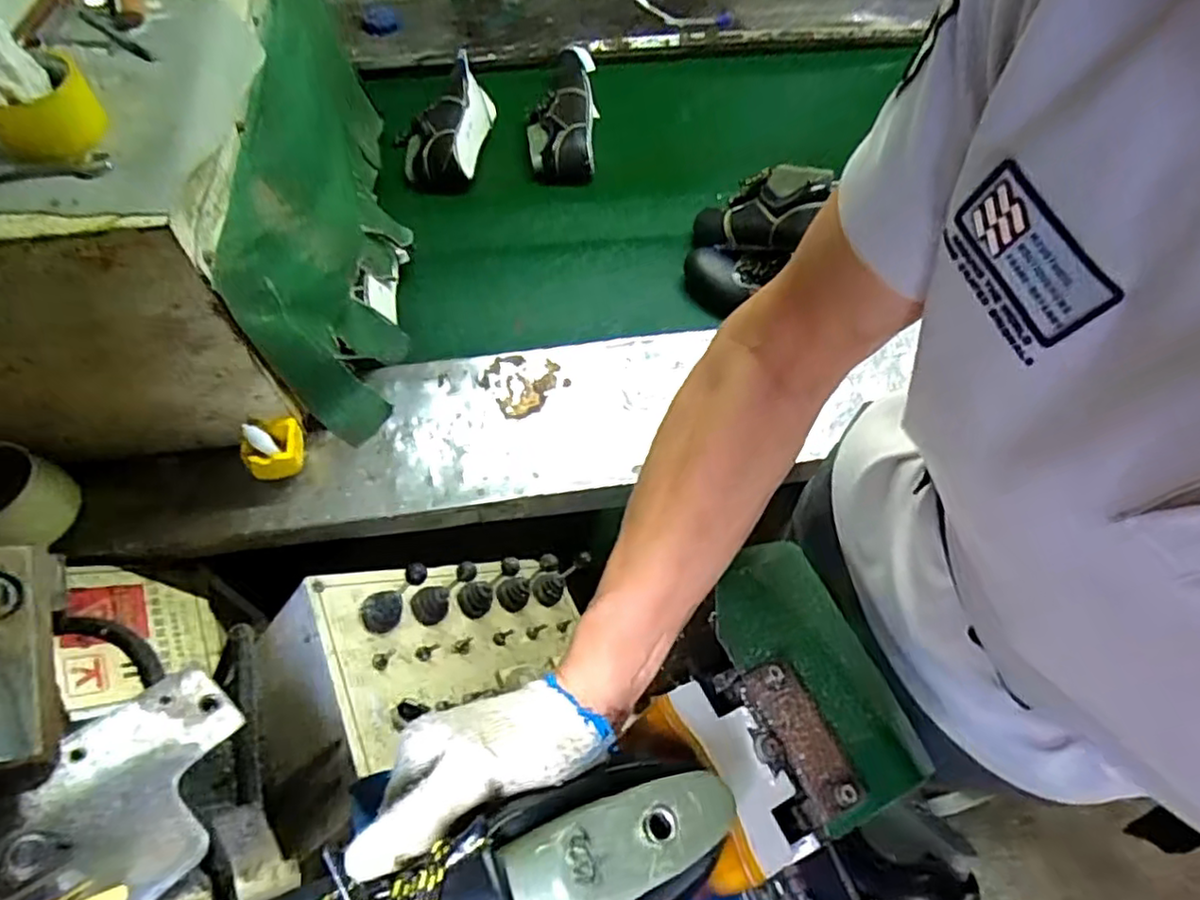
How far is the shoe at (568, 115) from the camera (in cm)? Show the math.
Edge pixels: (571, 45), (570, 185)
True size parallel to the image plane ≈ 25.6 cm
Size in the image = √((571 - 570)² + (185 - 45)²) = 140 px
Focal length ≈ 670 px
Depth = focal length · true size / size in the image = 670 · 25.6 / 140 = 122.5 cm
